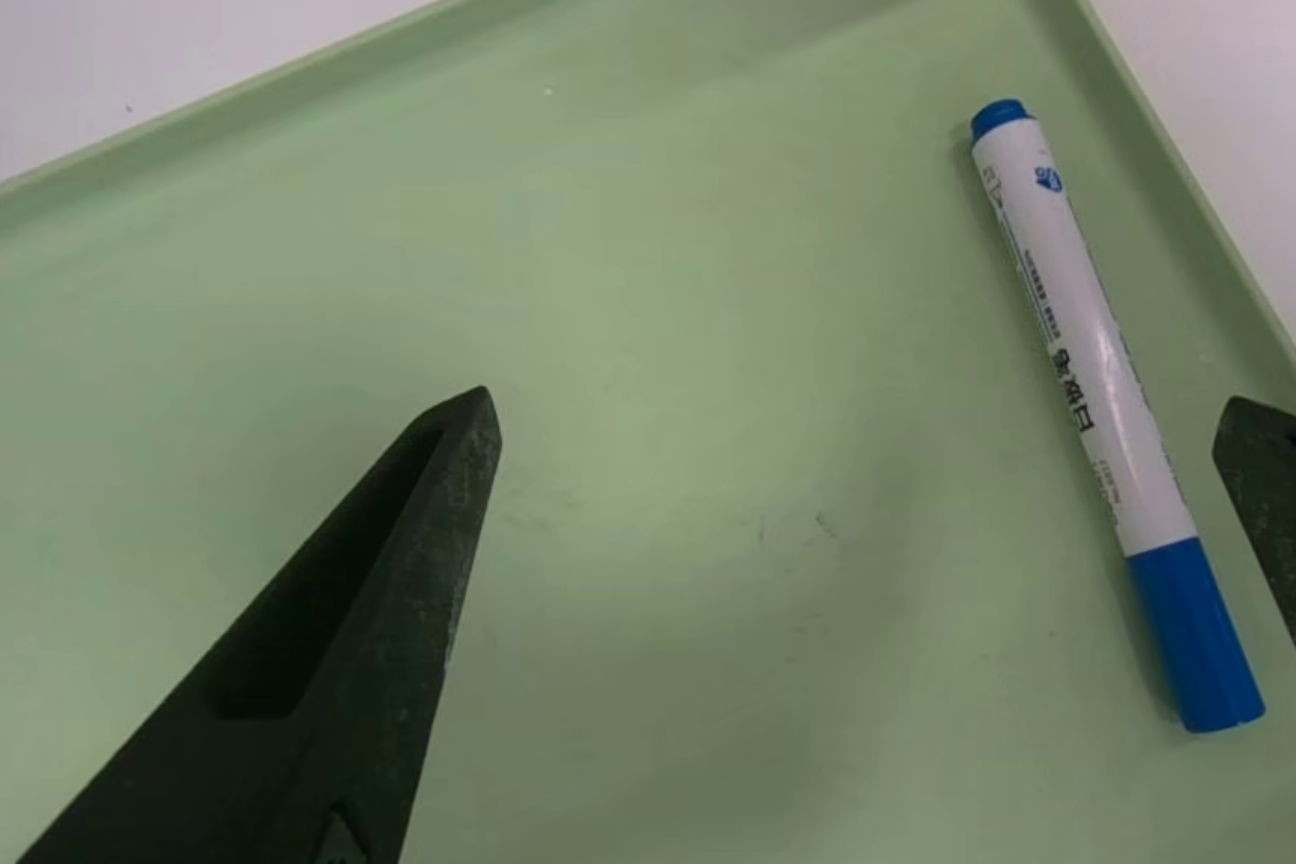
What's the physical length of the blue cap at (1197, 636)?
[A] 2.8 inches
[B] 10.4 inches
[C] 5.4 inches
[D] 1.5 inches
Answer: D
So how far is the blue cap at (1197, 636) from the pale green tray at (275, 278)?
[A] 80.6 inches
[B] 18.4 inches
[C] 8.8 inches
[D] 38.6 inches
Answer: C
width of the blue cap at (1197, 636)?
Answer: 0.6 inches
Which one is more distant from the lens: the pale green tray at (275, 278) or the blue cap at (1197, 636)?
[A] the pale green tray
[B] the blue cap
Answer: A
